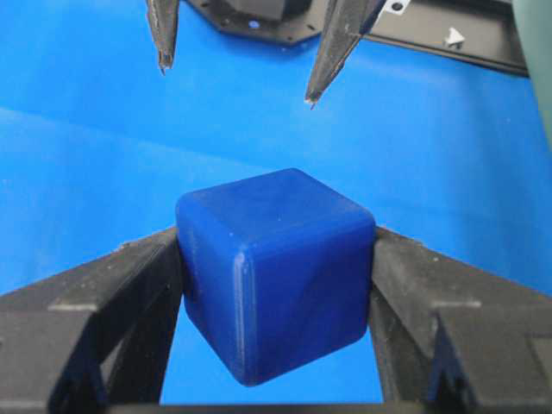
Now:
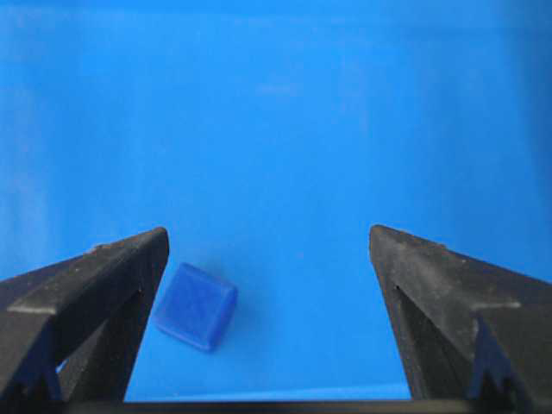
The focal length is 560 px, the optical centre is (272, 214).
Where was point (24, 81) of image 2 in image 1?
[50, 176]
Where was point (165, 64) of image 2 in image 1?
[167, 184]
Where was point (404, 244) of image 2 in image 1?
on the gripper
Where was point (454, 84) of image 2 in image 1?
hidden
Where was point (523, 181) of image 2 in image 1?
hidden
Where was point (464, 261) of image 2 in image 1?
on the gripper
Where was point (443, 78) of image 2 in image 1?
hidden
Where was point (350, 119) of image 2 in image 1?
hidden
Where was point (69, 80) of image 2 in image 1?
[87, 182]
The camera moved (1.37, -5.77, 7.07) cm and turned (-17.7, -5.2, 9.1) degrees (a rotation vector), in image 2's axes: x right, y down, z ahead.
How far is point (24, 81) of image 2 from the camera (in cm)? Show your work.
Same point in image 1: (50, 176)
Lens distortion: small
Without the rotation = (50, 176) rotated by (17.7, 5.2, -9.1) degrees = (78, 32)
Parallax in x = 78 - 24 = 54 px
Pixels from centre = 78 - 272 = -194 px
Depth = (focal length * move right - pixels from centre * move ahead) / parallax = (560 * 1.37 - (-194) * 7.07) / 54 = (767.2 - (-1371.58)) / 54 = 2138.78 / 54 = 39.6 cm
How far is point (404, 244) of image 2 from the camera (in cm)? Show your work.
Same point in image 1: it moves with the camera, so can't triangulate
Depth by eye ~ 12.9 cm
